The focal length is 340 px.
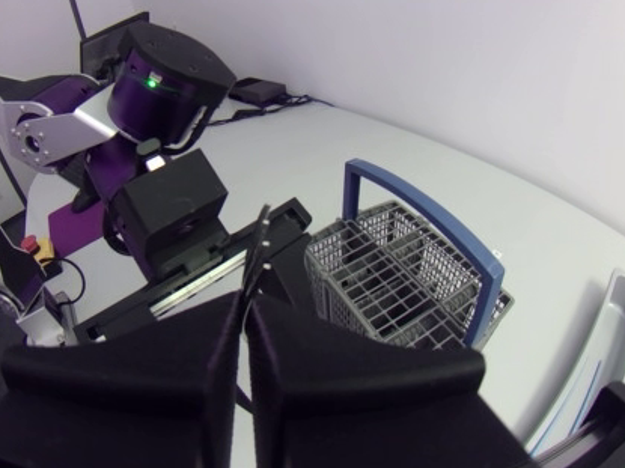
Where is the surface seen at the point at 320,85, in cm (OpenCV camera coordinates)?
(3.8, -48.3, 104.7)

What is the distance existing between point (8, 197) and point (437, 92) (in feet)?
10.059

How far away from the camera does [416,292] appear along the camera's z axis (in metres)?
0.335

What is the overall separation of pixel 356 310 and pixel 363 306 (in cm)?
2.5

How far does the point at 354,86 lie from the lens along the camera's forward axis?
3.084 ft

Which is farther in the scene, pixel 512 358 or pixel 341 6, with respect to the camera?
pixel 341 6

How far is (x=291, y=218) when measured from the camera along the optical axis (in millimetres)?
221

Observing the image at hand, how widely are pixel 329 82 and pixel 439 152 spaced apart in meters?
0.446

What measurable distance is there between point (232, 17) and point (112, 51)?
1.751ft

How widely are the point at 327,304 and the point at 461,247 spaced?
19.9 centimetres

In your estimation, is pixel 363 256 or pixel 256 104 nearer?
pixel 363 256

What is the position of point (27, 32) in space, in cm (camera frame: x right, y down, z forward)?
(-203.5, -149.7, 152.9)

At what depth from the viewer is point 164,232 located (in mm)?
138

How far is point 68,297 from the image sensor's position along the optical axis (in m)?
0.476

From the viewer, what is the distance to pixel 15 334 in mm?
1262

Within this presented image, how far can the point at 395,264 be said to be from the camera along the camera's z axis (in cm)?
36.7

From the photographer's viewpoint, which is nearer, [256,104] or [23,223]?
[256,104]

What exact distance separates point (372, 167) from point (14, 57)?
2.811 metres

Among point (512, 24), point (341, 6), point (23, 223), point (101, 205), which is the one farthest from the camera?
point (23, 223)

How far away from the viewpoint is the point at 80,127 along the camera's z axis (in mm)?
168

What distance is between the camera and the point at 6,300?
1.047 ft

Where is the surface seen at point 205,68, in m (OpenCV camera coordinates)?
(-0.058, -0.094, 0.170)

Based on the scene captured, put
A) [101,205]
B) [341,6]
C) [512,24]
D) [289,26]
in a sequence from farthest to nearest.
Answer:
[289,26]
[341,6]
[101,205]
[512,24]
